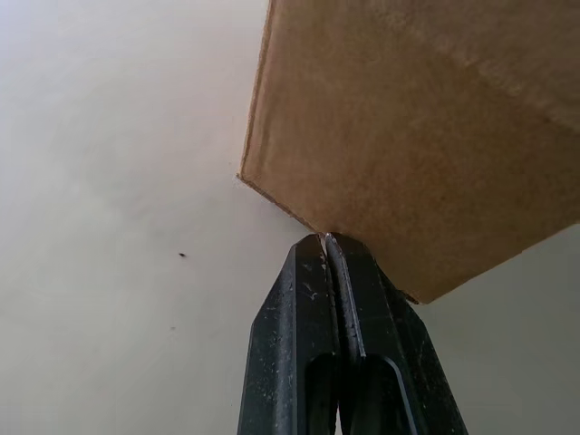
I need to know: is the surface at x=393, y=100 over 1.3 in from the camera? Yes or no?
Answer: Yes
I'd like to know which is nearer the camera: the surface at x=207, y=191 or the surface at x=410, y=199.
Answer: The surface at x=410, y=199
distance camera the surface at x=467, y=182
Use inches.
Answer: 2.6 in
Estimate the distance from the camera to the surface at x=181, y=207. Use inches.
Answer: 4.3 in
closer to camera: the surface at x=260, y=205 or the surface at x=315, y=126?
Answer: The surface at x=315, y=126
